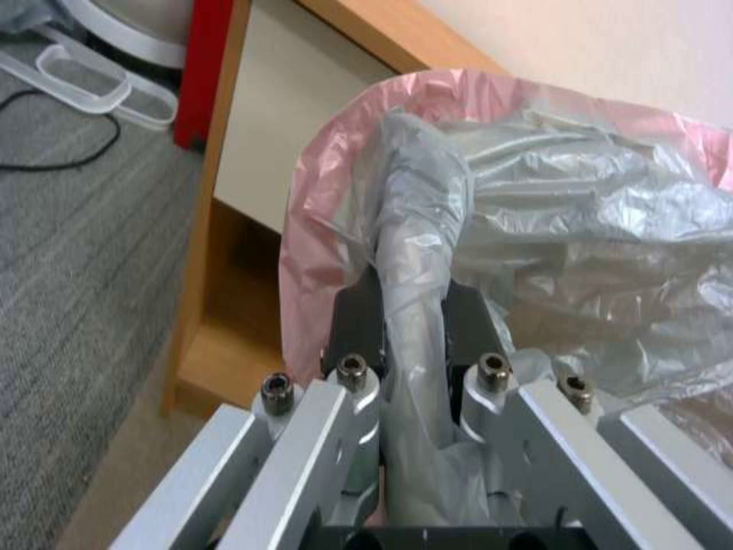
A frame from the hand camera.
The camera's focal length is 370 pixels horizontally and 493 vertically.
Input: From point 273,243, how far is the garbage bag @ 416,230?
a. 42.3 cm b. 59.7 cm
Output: b. 59.7 cm
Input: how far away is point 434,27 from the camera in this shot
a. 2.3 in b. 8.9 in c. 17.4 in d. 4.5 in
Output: c. 17.4 in
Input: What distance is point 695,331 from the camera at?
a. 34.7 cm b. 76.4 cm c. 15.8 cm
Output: c. 15.8 cm
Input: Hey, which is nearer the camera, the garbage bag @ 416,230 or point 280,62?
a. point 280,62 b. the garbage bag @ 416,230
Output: b. the garbage bag @ 416,230
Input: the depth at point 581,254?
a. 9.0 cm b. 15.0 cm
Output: b. 15.0 cm
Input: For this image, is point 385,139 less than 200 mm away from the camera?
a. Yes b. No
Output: a. Yes
